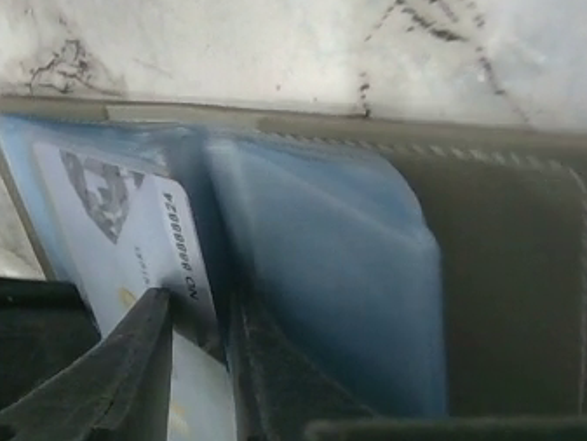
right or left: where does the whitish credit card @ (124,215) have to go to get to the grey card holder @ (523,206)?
Right
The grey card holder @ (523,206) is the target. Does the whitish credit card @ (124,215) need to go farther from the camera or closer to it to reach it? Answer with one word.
Closer
